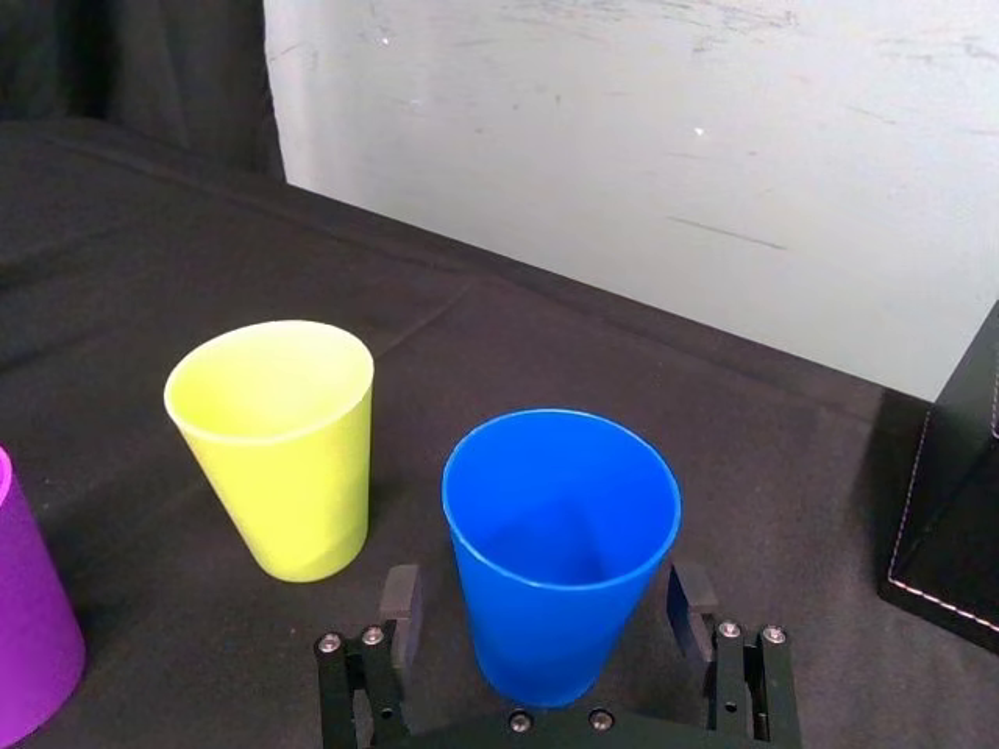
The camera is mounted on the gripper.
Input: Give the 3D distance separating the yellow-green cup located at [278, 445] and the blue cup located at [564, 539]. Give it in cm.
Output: 9.9 cm
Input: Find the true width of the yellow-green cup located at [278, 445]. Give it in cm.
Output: 5.5 cm
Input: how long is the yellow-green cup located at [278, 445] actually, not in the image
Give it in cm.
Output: 9.2 cm
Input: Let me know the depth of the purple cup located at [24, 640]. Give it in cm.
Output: 16.9 cm
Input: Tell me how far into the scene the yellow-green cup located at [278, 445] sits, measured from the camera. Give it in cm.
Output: 17.4 cm
